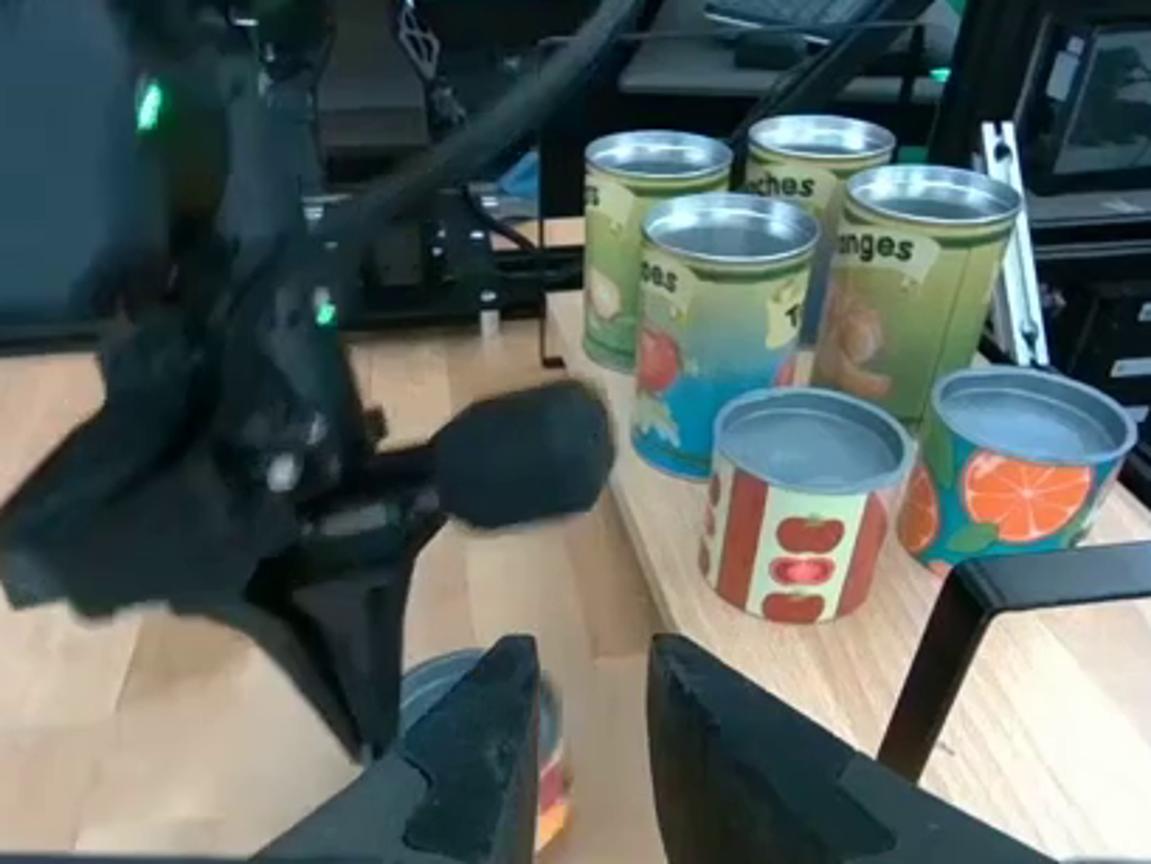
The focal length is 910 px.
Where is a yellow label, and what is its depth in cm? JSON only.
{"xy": [873, 246], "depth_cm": 36.2}
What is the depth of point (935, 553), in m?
0.330
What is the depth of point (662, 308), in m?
0.347
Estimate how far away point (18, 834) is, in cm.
30.9
